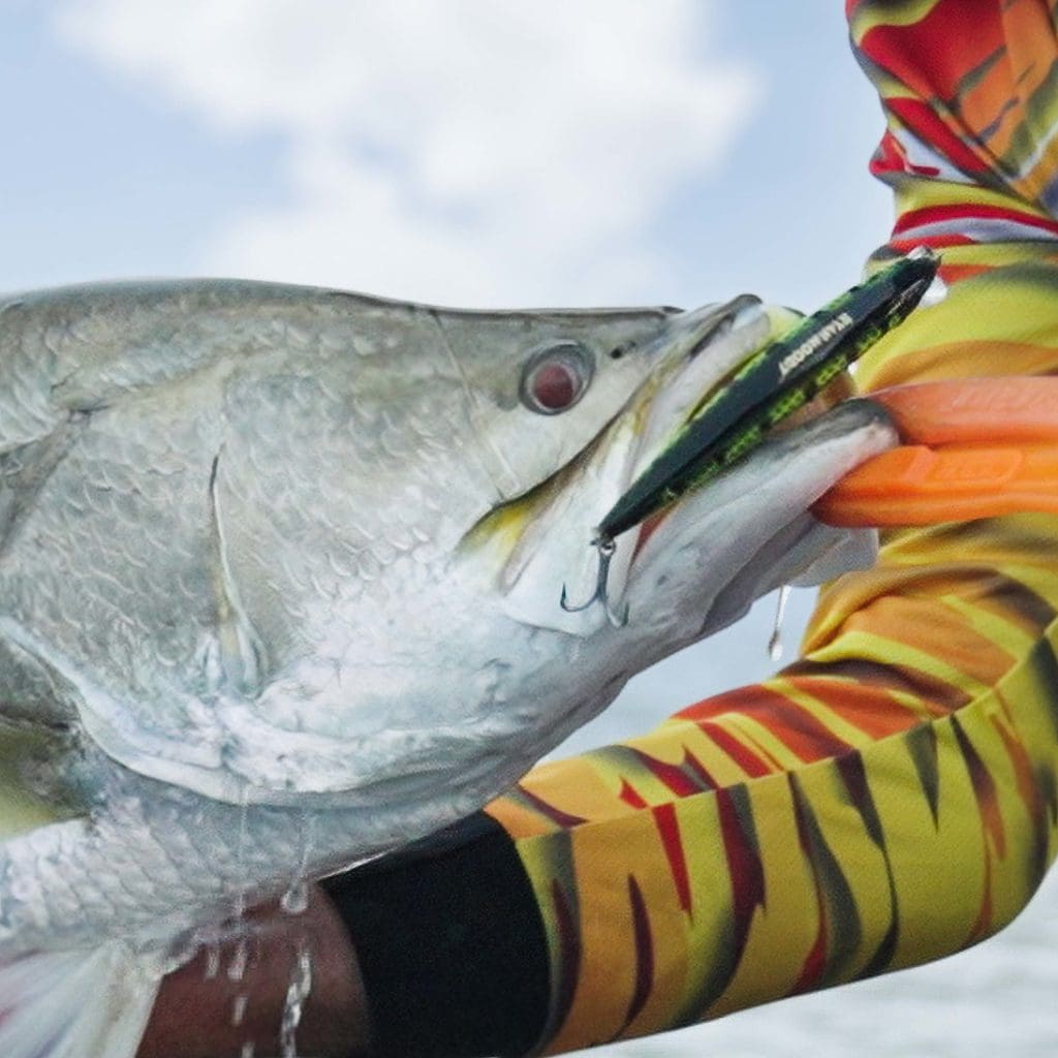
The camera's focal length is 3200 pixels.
the fishing lure @ (767, 396) z distance from camera: 87.8 centimetres.
closest between the lure hook @ (600, 585) and the spot at pixel (760, 842): The lure hook @ (600, 585).
Euclidean the lure hook @ (600, 585)–the spot at pixel (534, 614): 2.0 centimetres.
